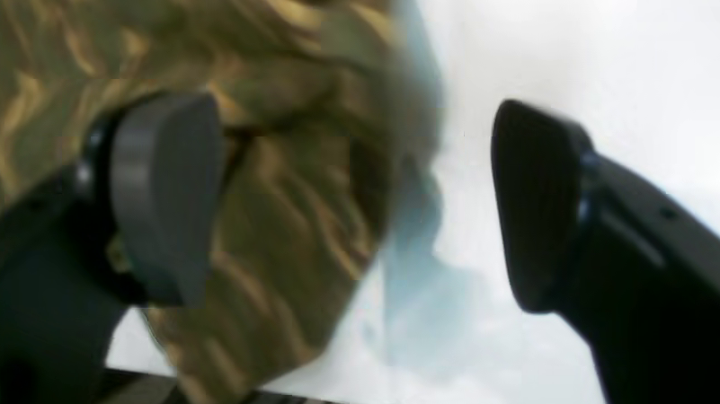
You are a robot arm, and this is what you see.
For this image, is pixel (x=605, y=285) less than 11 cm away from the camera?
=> yes
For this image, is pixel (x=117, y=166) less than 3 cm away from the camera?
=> no
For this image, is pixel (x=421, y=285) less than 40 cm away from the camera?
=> yes
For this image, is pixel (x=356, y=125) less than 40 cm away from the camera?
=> yes
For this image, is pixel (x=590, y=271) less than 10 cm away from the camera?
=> yes
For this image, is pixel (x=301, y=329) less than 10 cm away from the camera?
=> no
